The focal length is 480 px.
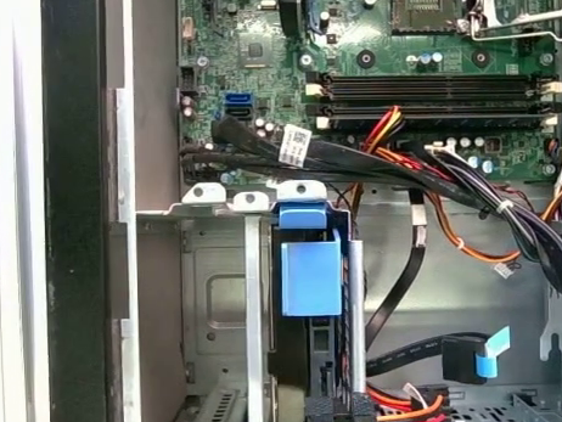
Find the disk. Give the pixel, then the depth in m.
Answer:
[313,275], 0.169 m

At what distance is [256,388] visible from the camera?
0.172m

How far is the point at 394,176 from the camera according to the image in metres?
0.244

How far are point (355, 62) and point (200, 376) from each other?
0.229m

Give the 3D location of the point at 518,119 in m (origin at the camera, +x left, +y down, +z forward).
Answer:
(-0.146, -0.056, 0.289)

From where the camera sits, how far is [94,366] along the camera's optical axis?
154mm

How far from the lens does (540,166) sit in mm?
304

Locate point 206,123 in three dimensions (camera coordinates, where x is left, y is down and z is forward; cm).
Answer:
(4.7, -5.6, 31.3)

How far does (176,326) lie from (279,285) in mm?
152

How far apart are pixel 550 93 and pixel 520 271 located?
118mm

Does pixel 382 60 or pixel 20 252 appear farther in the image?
pixel 20 252

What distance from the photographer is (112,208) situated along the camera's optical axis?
160 millimetres

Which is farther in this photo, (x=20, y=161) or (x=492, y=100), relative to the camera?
(x=20, y=161)

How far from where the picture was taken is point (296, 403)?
0.569 ft

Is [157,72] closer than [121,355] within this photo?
No

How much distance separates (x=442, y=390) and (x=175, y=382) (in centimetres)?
17.1

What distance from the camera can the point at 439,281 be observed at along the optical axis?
321 mm

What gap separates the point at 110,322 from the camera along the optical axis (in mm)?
158
